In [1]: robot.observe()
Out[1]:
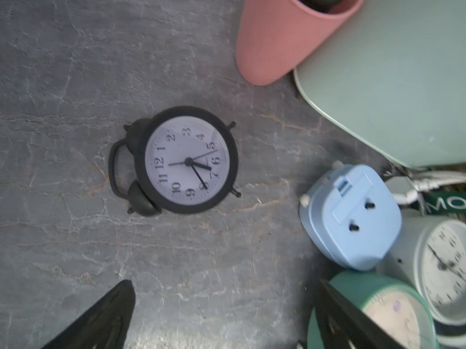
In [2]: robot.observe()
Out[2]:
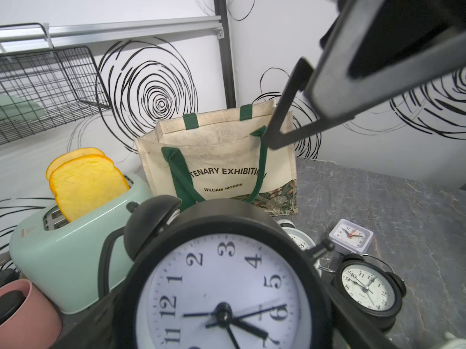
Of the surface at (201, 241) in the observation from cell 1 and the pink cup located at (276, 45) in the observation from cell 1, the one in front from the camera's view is the pink cup located at (276, 45) in the observation from cell 1.
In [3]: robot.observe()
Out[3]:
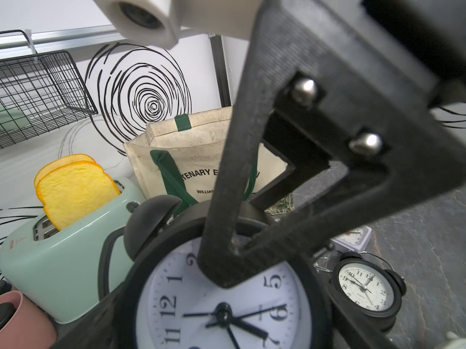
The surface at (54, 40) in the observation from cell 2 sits thirty-five centimetres from the camera.
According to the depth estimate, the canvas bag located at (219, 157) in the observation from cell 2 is thirty-five centimetres from the camera.
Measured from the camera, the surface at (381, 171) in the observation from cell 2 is sixty-three centimetres away.
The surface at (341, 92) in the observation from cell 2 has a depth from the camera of eight centimetres.
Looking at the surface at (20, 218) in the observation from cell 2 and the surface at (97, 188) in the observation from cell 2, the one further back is the surface at (20, 218) in the observation from cell 2.
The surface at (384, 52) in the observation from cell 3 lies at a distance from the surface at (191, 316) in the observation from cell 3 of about nine centimetres.
